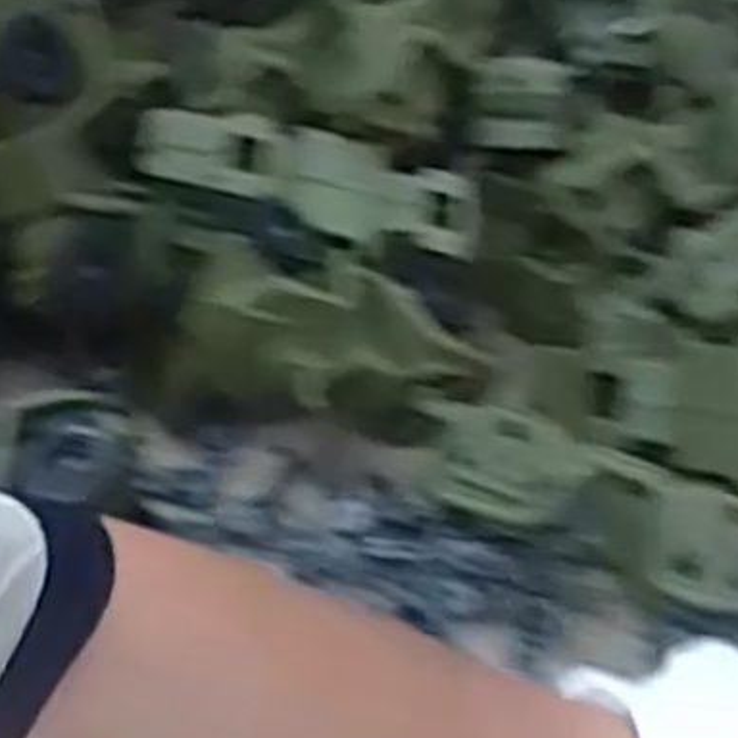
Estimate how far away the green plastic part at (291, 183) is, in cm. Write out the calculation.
Edge pixels: (141, 122), (475, 237)
Physical size ≈ 19.2 cm
Apparent size = √((475 − 141)² + (237 − 122)²) = 353 px
Focal length ≈ 1420 px
Depth = focal length × physical size / apparent size = 1420 × 19.2 / 353 = 77.2 cm
